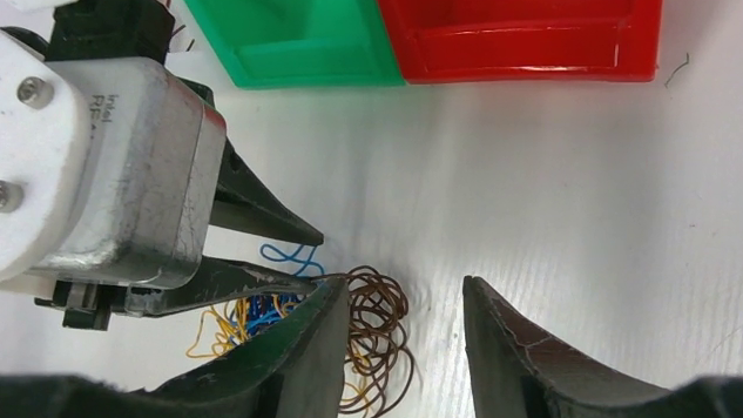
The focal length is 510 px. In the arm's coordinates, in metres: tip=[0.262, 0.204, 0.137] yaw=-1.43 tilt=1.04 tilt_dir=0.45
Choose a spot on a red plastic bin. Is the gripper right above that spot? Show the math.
Red plastic bin: at (585, 33)
Going straight down, the gripper lands at: (522, 277)
Error right in the picture: about 0.041 m
Error up in the picture: about 0.103 m
Picture right, in the arm's axes = (cos(yaw), sin(yaw)) = (cos(-1.43), sin(-1.43)) = (0.140, -0.990)
Picture up, in the arm's axes = (-sin(yaw), cos(yaw)) = (0.990, 0.140)
Move = error right * picture right + error up * picture up = 0.041 * (0.140, -0.990) + 0.103 * (0.990, 0.140) = (0.108, -0.026) m
New position = tip + move = (0.262, 0.204) + (0.108, -0.026) = (0.370, 0.178) m
Length of the move = sqrt(0.108^2 + (-0.026)^2) = 0.111 m
Lined up (within 0.02 m)? 0.111 >= 0.02, so no
